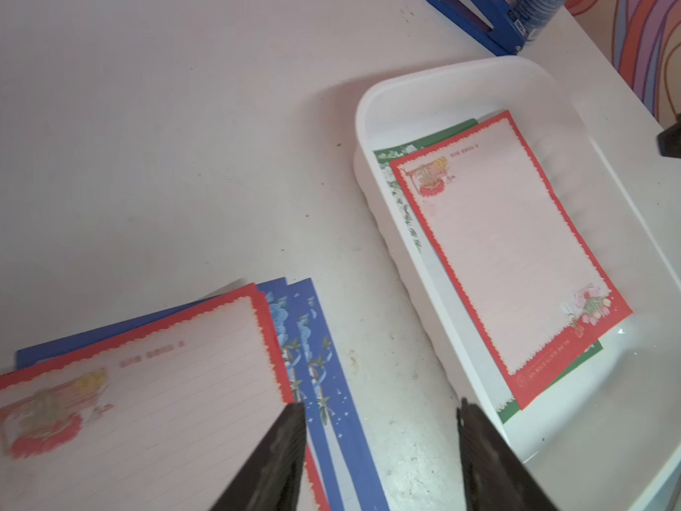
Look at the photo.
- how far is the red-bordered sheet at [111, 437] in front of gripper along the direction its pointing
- ~6.8 centimetres
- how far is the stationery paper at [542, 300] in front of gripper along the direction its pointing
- ~21.2 centimetres
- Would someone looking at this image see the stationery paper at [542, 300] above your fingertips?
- yes
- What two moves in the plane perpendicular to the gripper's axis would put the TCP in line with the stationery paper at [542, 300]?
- 16.8 centimetres right and 11.8 centimetres down
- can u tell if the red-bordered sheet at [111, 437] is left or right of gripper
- left
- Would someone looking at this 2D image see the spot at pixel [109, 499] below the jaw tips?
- yes
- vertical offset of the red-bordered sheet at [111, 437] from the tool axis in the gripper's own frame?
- 10.9 centimetres down
